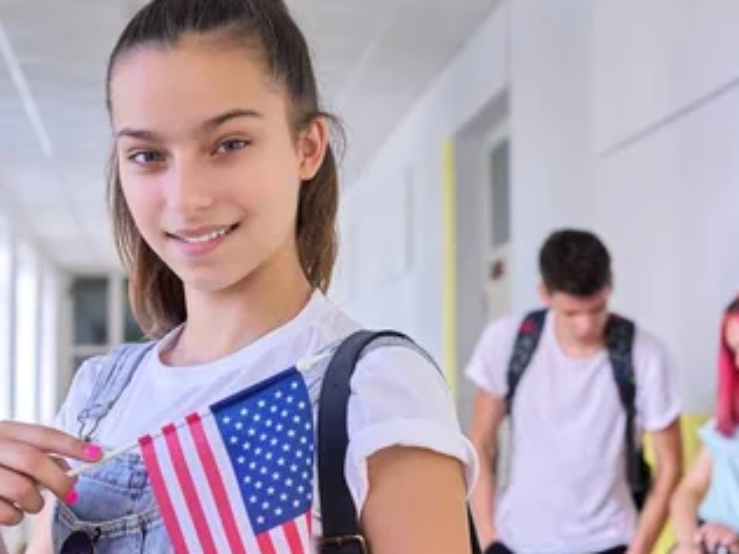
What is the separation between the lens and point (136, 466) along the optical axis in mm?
949

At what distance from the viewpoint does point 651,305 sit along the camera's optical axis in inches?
153

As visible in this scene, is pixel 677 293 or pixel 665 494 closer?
pixel 665 494

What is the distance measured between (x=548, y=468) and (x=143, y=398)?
6.92 ft

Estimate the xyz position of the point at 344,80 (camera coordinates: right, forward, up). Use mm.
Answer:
(-136, 6747, 1064)

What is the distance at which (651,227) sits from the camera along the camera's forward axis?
12.6ft

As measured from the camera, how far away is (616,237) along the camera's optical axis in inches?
163

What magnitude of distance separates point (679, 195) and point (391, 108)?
3928mm

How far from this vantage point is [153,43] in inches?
38.0

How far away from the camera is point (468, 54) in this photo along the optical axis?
20.0 feet

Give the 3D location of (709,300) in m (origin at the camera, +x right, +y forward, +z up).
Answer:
(0.94, 3.43, -0.07)

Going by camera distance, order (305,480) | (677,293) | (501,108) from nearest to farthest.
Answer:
(305,480)
(677,293)
(501,108)

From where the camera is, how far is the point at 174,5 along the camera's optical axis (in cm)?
99

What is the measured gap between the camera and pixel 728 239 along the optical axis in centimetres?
333

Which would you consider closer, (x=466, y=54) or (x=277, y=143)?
(x=277, y=143)

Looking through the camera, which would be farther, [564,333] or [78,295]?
[78,295]

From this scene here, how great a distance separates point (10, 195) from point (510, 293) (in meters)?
5.90

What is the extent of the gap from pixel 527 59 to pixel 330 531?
14.5ft

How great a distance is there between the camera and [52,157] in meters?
8.75

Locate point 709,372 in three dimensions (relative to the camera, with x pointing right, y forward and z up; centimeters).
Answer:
(93, 341, -26)

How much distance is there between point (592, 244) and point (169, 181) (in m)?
2.17

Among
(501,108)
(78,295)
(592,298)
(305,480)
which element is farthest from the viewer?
(78,295)

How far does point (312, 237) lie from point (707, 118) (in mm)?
2605
